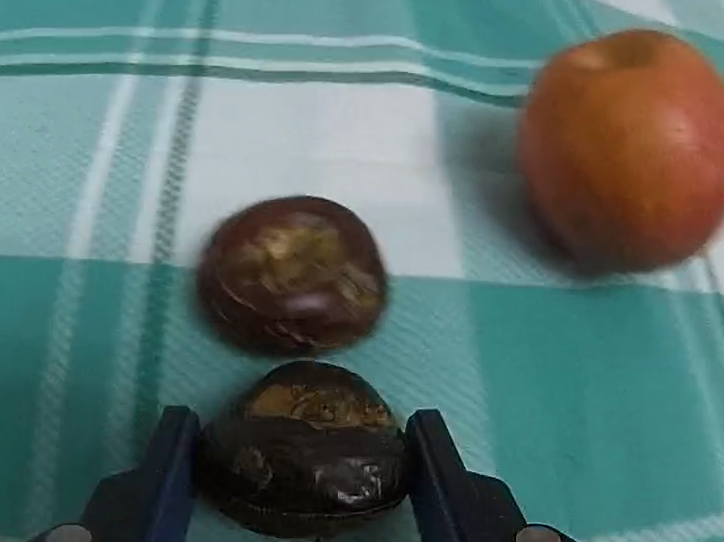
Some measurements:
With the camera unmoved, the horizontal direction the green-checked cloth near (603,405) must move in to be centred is left.
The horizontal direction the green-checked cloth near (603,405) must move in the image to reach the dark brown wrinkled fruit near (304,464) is left.
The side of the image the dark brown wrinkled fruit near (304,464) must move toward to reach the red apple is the right.
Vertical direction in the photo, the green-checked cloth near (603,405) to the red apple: up.
